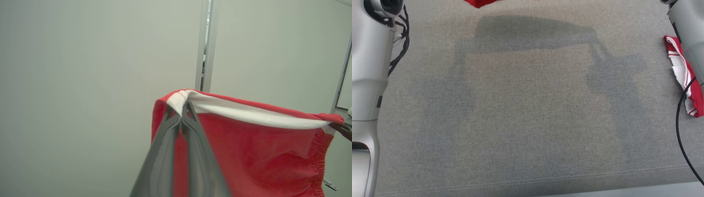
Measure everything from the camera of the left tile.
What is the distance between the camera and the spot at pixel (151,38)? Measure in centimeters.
43 centimeters
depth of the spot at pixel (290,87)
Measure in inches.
22 inches
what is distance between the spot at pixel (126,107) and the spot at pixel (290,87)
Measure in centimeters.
67 centimeters
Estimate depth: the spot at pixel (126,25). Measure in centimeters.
41 centimeters
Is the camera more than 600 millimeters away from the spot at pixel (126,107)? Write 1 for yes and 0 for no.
0
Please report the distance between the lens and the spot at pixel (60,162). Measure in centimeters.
48 centimeters
